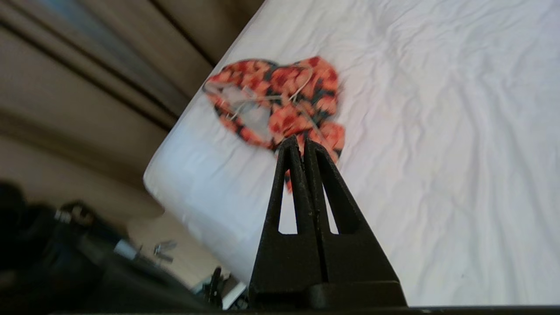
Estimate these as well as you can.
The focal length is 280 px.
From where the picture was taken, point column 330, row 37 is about 87.9 centimeters away.
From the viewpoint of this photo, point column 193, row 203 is 84.3 centimeters away.
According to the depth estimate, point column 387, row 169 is 67.2 centimeters from the camera.
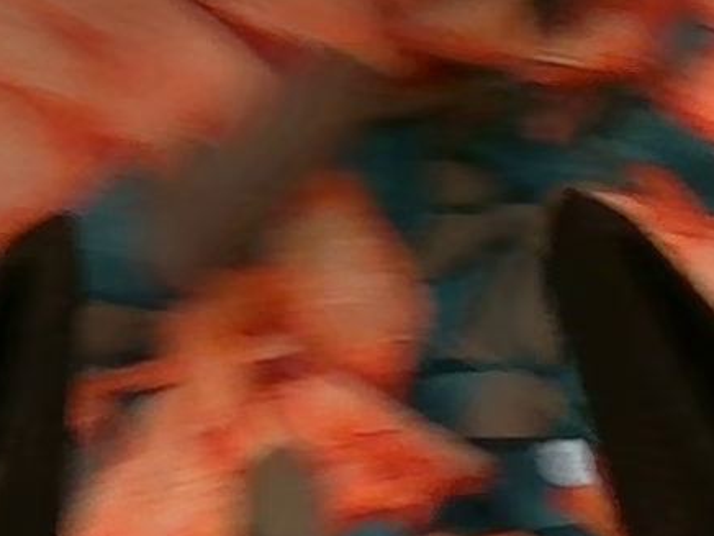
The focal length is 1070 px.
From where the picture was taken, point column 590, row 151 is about 33.5 centimeters away.
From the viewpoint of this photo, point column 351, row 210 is 33.2 centimeters away.
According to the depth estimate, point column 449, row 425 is 31.8 centimeters from the camera.
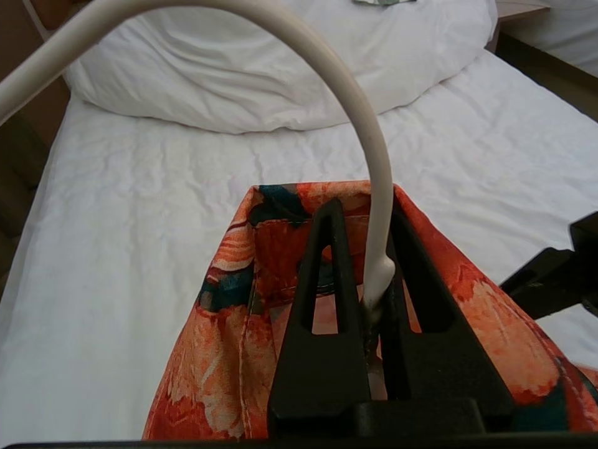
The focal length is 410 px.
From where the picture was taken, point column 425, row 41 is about 90.8 centimeters away.
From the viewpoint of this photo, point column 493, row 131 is 81.9 centimeters away.
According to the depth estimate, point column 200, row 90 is 94.2 centimeters from the camera.
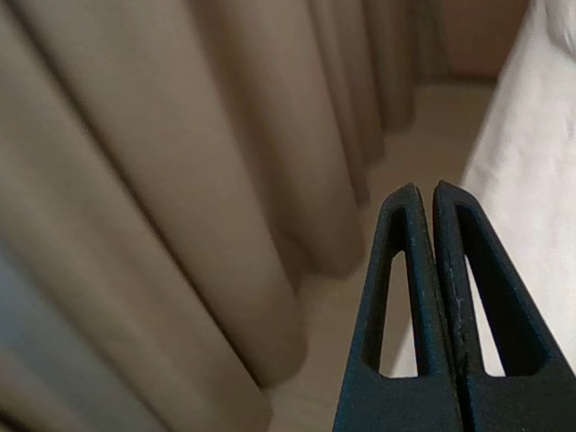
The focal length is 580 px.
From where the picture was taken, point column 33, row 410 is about 82.0 centimeters away.
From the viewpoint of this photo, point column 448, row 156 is 201.2 centimeters away.
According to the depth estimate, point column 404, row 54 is 195.8 centimeters from the camera.
